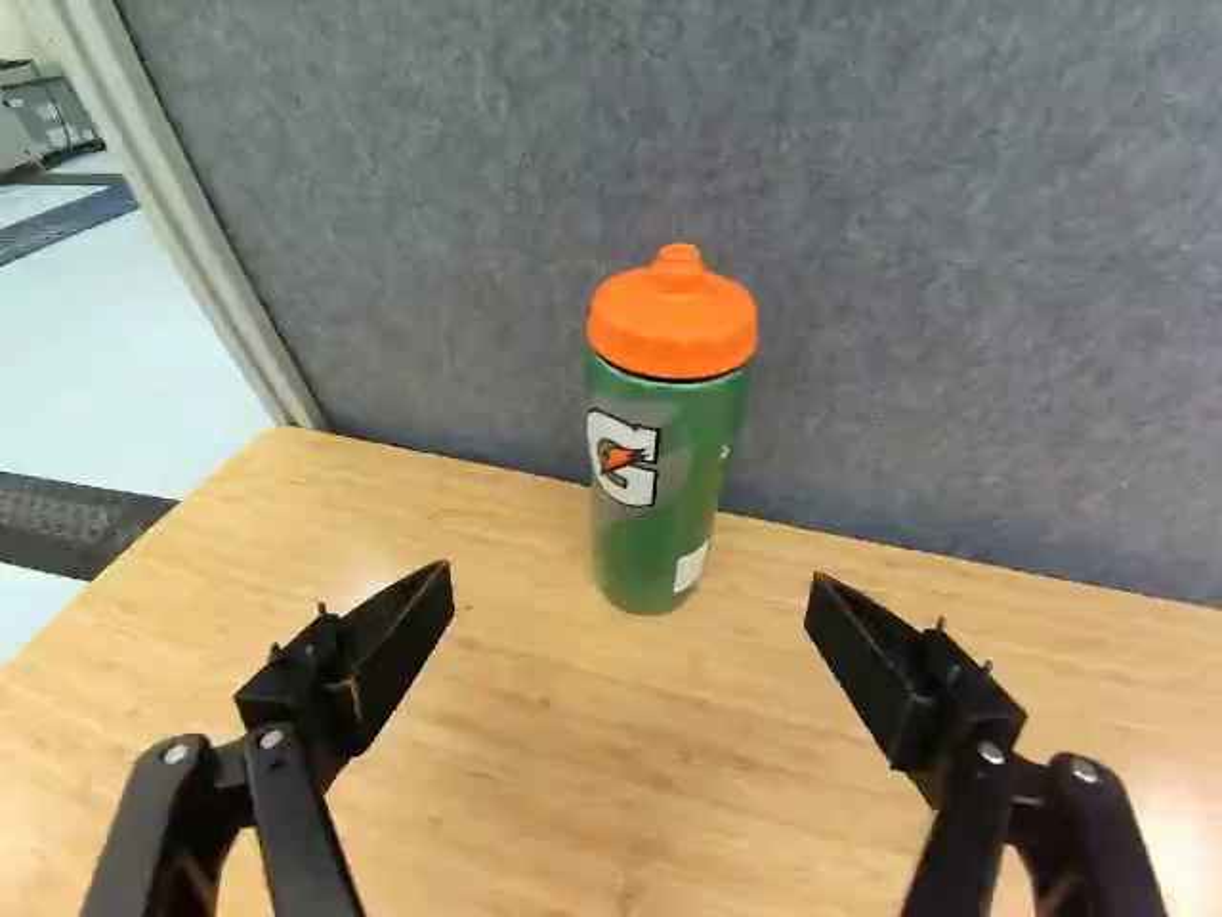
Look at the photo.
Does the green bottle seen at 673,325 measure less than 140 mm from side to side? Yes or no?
yes
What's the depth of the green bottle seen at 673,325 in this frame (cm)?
16.6
